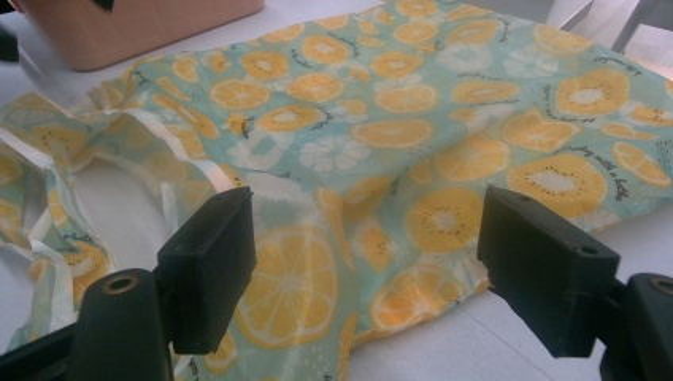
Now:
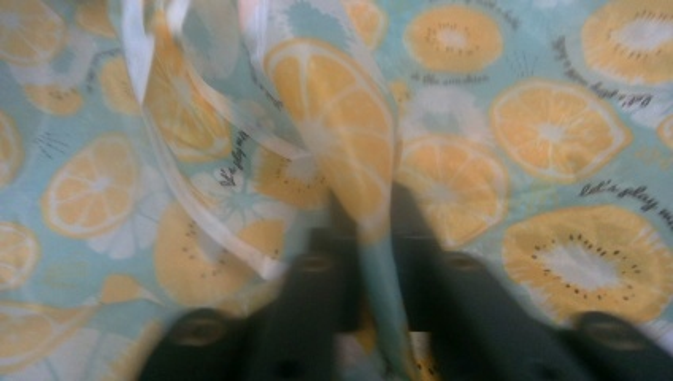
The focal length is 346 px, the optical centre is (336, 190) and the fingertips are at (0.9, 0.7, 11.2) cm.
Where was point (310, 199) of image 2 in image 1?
[330, 203]
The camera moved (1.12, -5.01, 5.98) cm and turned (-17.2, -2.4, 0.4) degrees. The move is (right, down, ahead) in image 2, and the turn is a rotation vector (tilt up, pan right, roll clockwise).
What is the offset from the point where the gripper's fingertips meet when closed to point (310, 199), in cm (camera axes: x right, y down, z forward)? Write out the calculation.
Same point in image 1: (330, 203)
Lens distortion: small
Corrected for the turn = (330, 203) rotated by (17.2, 2.4, -0.4) degrees = (344, 97)
Shift in y = 97 − 199 = -102 px
Pixels from centre = 97 − 190 = -93 px
Depth = (focal length × move down − pixels from centre × move ahead) / shift = (346 × (-5.01) − (-93) × 5.98) / (-102) = (-1733.46 − (-556.14)) / (-102) = -1177.32 / (-102) = 11.5 cm
Right of the camera = (x − centre x) × depth / focal length = (310 − 336) × 11.5 / 346 = -0.9 cm
Down from the camera = (y − centre y) × depth / focal length = (199 − 190) × 11.5 / 346 = 0.3 cm
Offset = (right, down, depth) − fingertips = (-0.9, 0.3, 11.5) − (0.9, 0.7, 11.2) = (-1.8, -0.4, 0.3) cm
Between the fingers? yes
